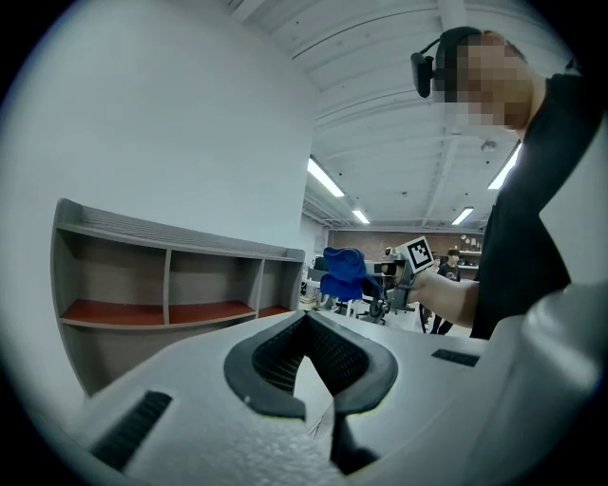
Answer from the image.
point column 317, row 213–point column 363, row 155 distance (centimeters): 240.7
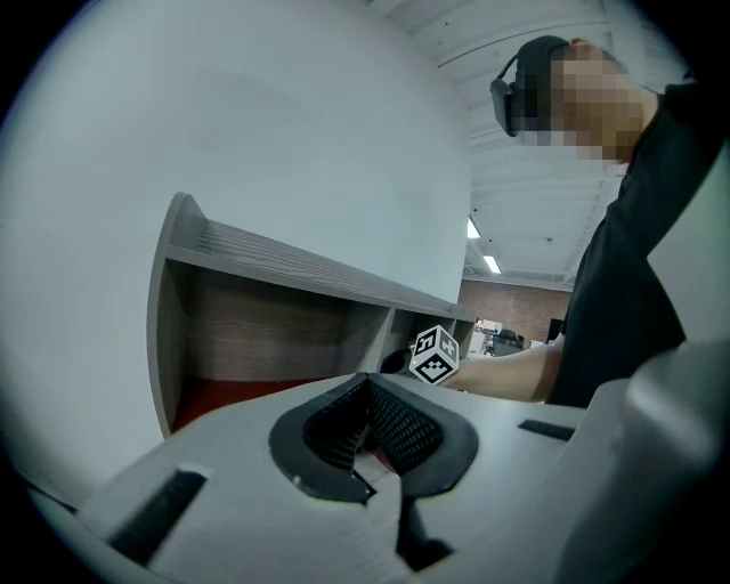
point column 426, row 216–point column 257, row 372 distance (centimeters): 65.3
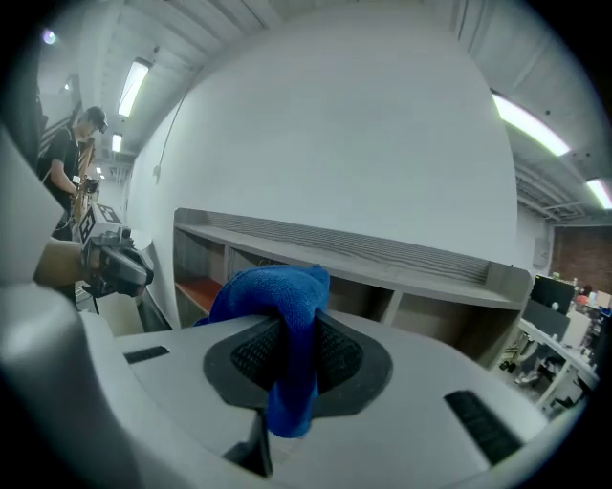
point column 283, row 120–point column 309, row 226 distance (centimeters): 34.8
